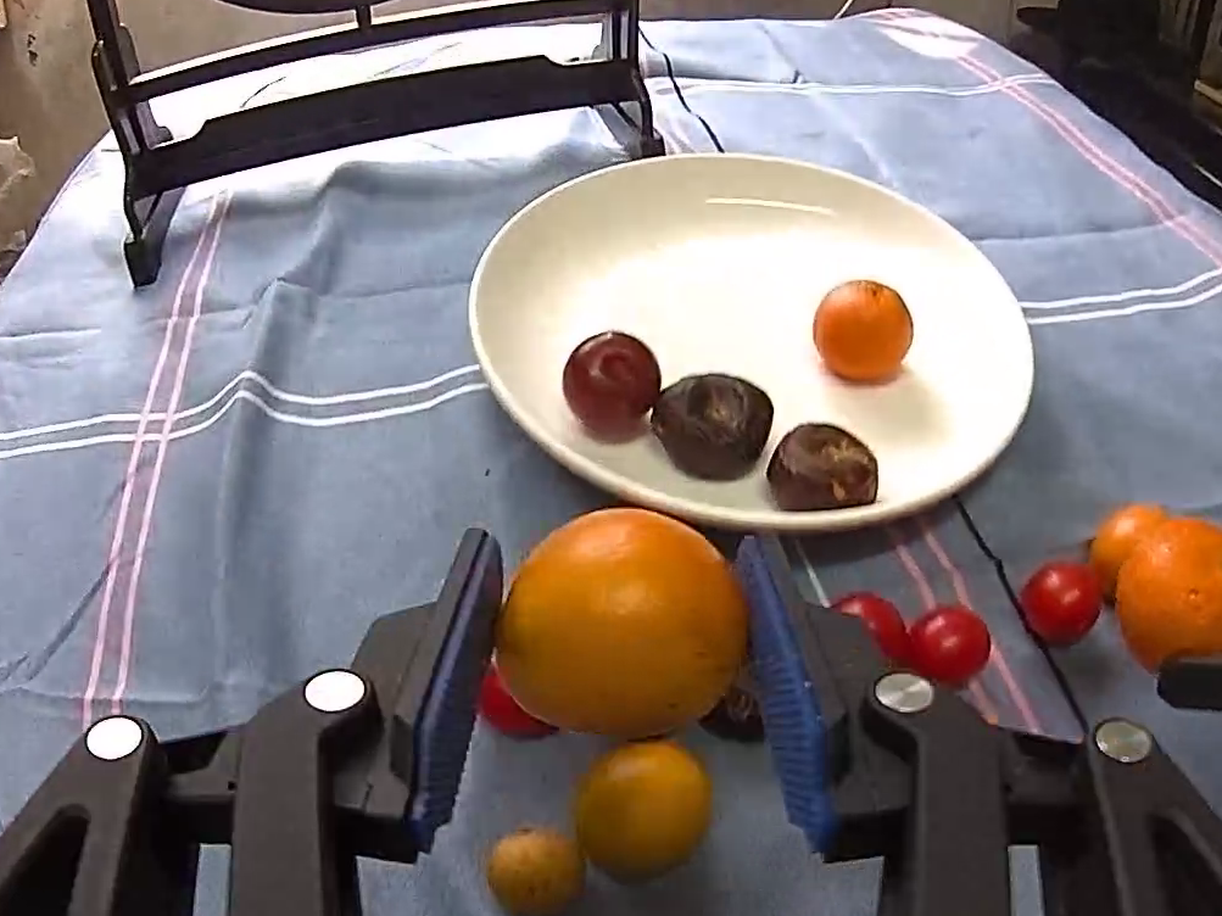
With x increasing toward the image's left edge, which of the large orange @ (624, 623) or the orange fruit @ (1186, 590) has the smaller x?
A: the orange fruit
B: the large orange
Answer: A
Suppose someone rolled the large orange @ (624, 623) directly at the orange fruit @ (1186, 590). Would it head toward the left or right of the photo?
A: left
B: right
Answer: B
